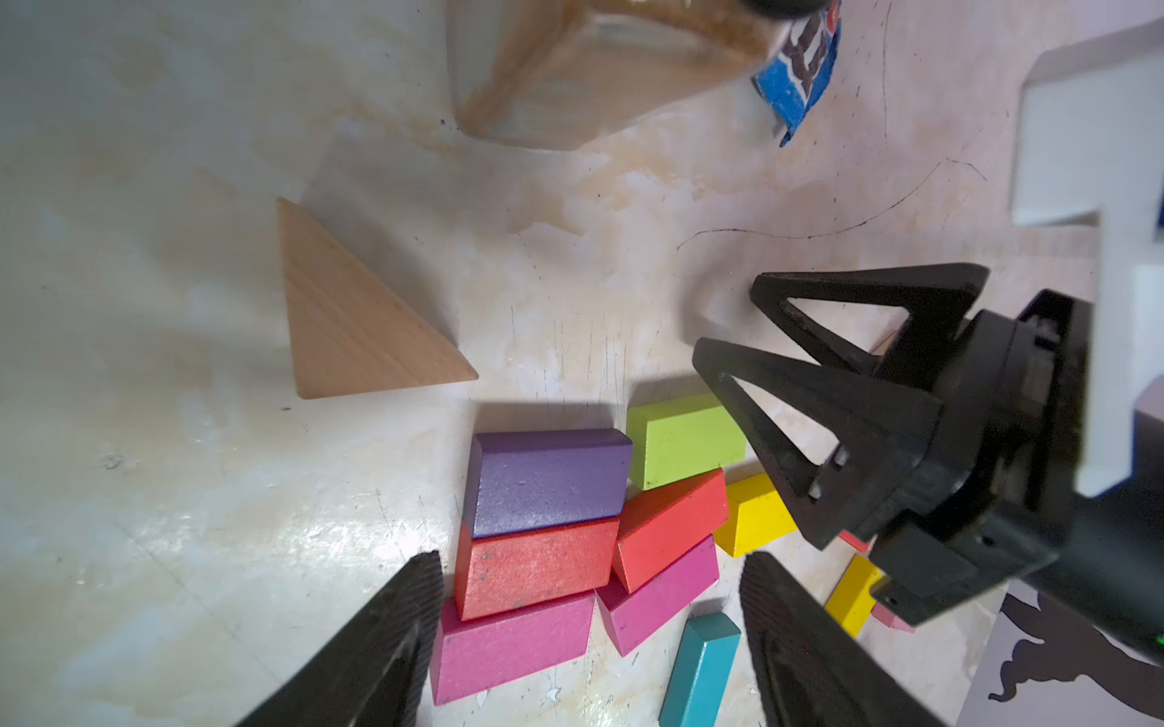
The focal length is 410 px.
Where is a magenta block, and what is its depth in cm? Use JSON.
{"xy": [636, 612], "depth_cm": 18.2}
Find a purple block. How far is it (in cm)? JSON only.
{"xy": [543, 478], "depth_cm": 14.5}
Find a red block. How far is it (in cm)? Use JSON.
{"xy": [676, 513], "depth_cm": 18.1}
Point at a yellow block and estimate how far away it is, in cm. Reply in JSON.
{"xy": [761, 521], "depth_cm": 21.3}
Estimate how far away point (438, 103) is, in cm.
11.9
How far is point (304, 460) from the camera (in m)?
0.120
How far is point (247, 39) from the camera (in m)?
0.097
